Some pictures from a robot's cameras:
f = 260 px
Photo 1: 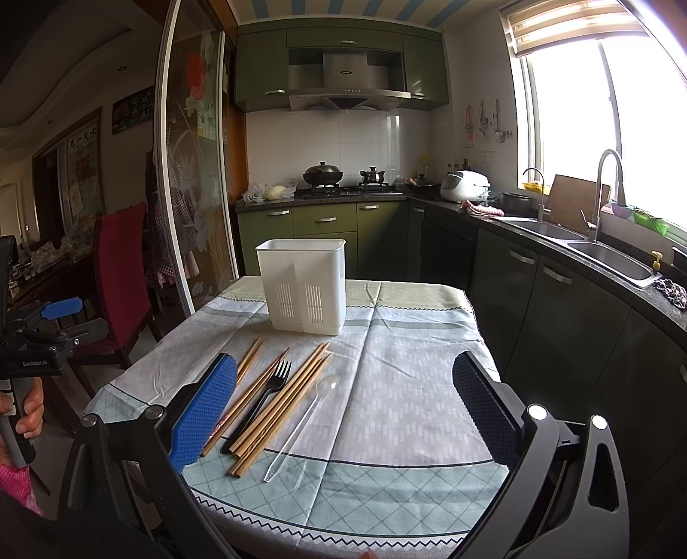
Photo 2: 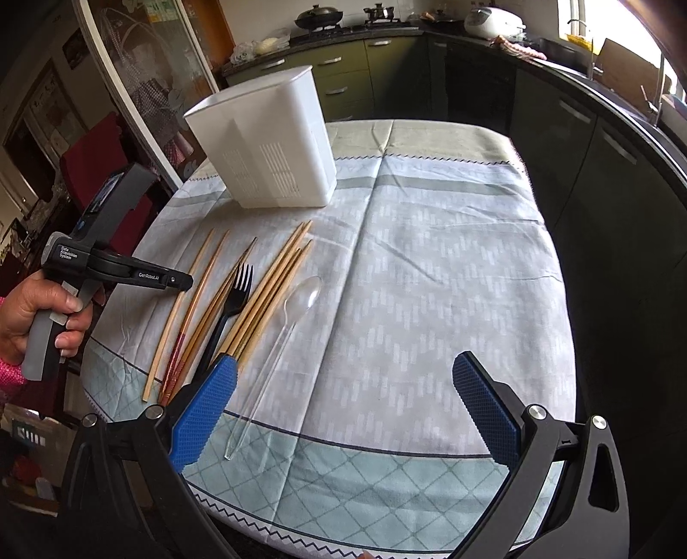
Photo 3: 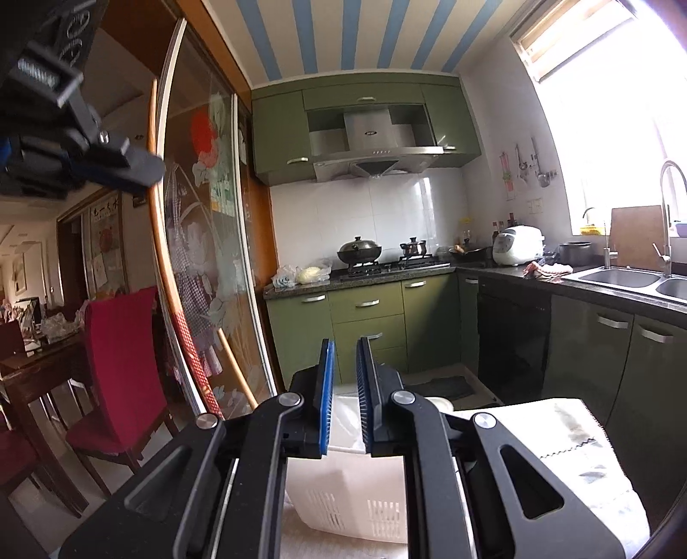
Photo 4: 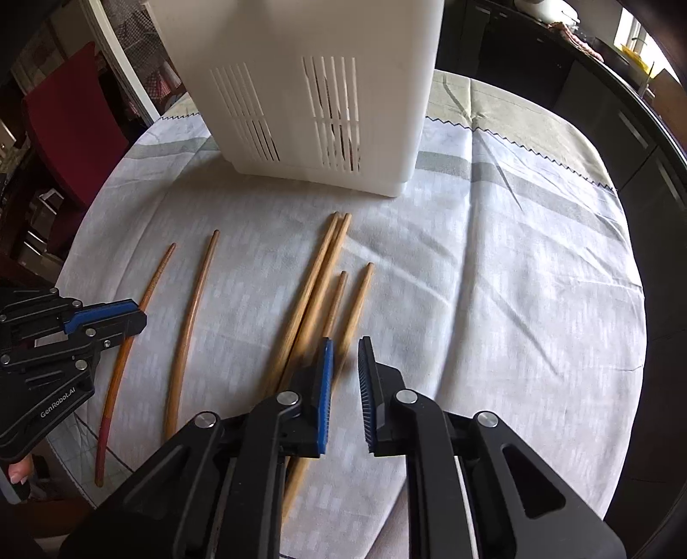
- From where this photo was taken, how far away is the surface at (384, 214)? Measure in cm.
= 16.0
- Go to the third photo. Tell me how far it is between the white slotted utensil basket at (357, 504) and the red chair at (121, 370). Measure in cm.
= 98.9
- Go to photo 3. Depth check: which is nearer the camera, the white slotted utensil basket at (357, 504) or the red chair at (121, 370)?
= white slotted utensil basket
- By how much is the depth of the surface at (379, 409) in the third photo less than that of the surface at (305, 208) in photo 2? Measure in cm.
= 23.3
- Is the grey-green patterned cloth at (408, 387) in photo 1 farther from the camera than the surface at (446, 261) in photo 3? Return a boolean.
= false
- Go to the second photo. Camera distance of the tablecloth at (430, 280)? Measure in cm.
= 22.6
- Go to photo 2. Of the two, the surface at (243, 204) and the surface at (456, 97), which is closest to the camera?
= surface at (243, 204)
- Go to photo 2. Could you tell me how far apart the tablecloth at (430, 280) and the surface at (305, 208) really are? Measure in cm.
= 17.2
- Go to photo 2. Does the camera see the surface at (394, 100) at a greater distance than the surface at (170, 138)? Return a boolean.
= true
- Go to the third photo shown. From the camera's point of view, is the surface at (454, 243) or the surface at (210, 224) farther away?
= surface at (454, 243)
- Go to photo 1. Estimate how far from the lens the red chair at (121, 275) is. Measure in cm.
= 86.4
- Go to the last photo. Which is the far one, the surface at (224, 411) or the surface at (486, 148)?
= surface at (486, 148)
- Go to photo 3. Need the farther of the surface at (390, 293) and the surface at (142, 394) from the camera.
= surface at (390, 293)
